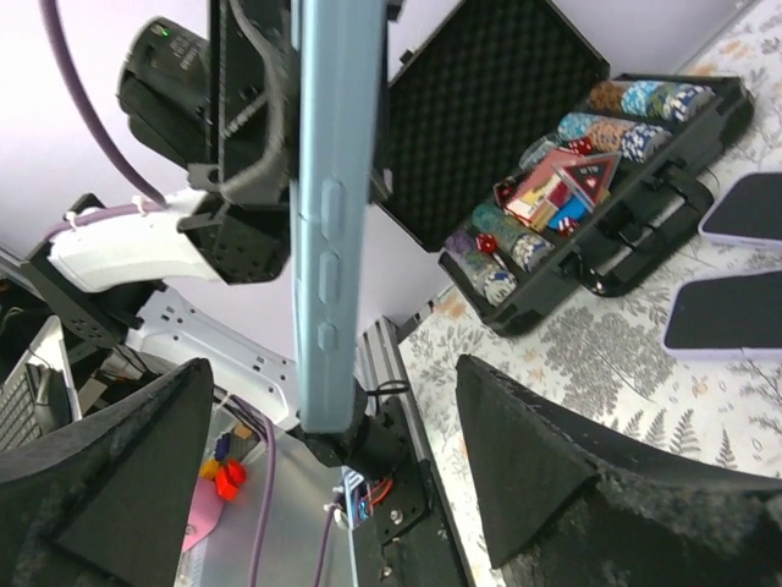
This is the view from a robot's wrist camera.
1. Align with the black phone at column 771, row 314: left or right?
right
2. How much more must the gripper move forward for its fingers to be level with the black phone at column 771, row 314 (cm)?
15.3
